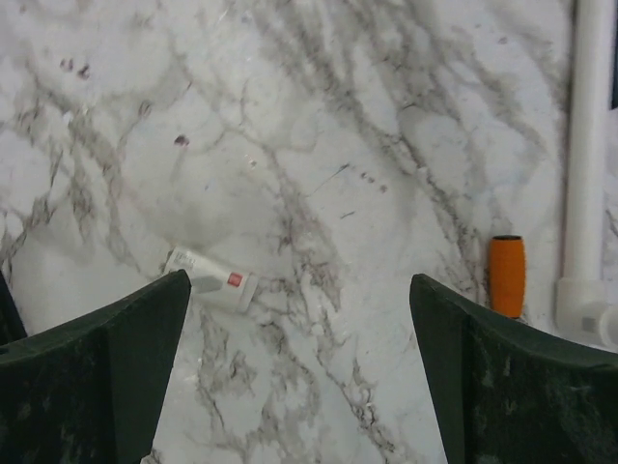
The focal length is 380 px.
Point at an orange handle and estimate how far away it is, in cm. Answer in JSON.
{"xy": [506, 275], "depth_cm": 29.5}
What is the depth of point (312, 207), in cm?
28.9
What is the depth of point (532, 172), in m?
0.324
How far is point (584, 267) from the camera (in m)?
0.308
